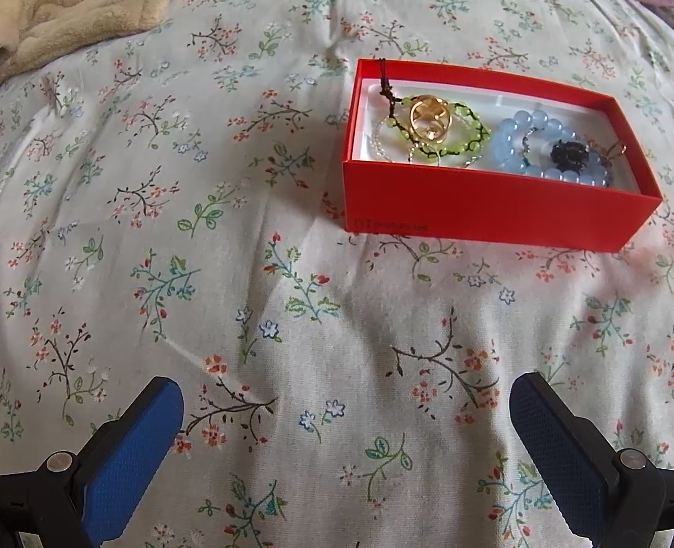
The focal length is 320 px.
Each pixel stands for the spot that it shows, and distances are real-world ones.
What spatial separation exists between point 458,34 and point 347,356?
11.98 inches

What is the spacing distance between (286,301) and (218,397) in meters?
0.06

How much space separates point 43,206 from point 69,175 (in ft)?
0.12

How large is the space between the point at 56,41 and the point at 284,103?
38.5cm

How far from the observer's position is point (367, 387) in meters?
0.18

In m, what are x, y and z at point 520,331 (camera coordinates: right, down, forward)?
(0.094, 0.030, 0.181)

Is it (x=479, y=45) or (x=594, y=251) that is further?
(x=479, y=45)

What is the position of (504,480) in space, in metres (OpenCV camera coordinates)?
(0.077, 0.097, 0.149)

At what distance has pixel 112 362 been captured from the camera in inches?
7.22

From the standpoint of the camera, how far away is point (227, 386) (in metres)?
0.18

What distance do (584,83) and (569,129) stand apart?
141 millimetres

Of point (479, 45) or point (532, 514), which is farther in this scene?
point (479, 45)

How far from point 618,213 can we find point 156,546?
294 millimetres

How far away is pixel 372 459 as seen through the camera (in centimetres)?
16.2

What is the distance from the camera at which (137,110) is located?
0.945ft

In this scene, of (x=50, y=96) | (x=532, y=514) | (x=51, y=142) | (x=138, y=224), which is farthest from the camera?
(x=50, y=96)

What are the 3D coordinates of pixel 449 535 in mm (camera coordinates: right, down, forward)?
(49, 118, 139)

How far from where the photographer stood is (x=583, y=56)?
0.28 meters

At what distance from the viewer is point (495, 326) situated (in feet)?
0.60

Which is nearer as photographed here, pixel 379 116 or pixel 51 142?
pixel 379 116

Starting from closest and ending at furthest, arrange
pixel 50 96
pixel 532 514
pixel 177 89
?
pixel 532 514 < pixel 177 89 < pixel 50 96

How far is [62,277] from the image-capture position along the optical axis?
0.708 ft

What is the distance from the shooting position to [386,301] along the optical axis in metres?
0.20
